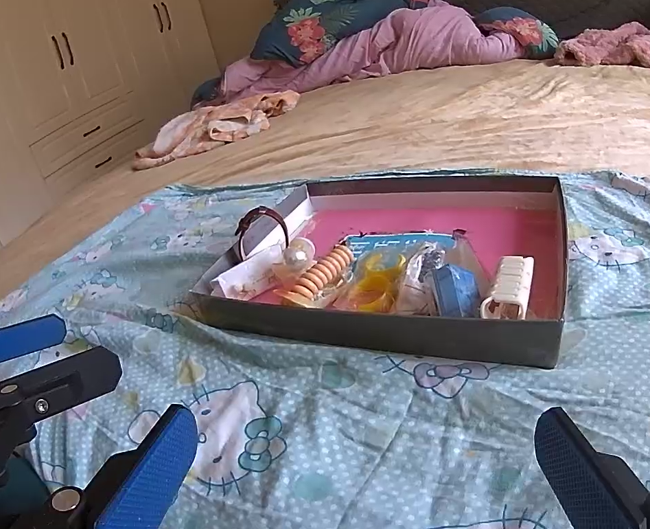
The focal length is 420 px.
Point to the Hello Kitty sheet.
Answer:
[506, 462]

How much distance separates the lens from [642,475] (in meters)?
0.153

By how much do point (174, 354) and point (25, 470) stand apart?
0.193 m

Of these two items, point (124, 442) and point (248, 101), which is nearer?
point (124, 442)

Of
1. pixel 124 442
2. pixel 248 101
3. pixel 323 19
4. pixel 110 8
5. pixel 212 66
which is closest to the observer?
pixel 124 442

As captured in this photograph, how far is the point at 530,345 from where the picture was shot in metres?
0.232

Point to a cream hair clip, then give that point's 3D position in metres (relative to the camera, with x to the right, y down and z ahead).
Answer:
[510, 283], at (0.118, 0.011, 0.250)

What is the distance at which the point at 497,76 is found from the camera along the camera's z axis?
3.508ft

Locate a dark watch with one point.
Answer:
[263, 225]

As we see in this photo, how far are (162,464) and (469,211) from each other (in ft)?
1.305

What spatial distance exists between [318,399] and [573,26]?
1.981 meters

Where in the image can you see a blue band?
(454, 279)

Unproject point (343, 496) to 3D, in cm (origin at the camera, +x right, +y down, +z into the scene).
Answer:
(0.8, 12.7, 20.8)

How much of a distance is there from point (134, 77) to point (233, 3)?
0.853 meters

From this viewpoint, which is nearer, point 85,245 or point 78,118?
point 85,245

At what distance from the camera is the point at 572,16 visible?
55.56 inches

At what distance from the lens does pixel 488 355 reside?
250 millimetres

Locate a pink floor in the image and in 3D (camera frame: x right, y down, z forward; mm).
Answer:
[484, 234], at (150, -30, 380)

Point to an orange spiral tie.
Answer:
(325, 272)

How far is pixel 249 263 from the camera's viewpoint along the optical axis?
0.373 metres

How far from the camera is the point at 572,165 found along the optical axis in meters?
0.481

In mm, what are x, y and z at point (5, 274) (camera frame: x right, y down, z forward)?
(-730, 6, 757)

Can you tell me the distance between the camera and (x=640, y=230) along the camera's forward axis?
321mm
